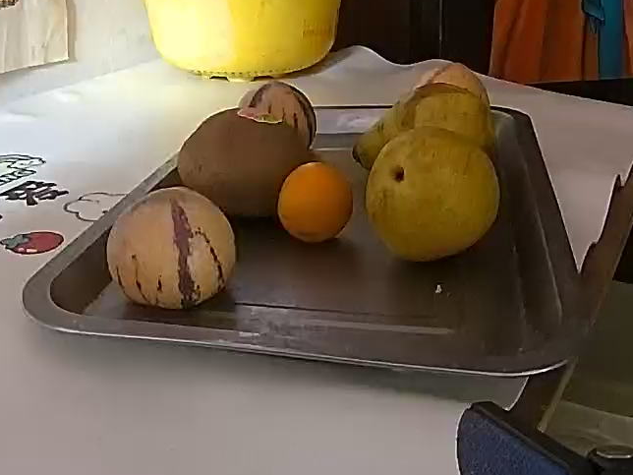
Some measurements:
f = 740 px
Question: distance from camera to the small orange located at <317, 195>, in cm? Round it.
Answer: 32 cm

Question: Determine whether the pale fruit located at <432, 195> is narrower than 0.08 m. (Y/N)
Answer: Y

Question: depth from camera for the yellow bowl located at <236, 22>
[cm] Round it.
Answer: 59 cm

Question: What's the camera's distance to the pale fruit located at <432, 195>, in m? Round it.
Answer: 0.27 m

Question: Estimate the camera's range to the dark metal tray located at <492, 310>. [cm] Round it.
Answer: 26 cm

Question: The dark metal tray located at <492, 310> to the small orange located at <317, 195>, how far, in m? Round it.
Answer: 0.09 m

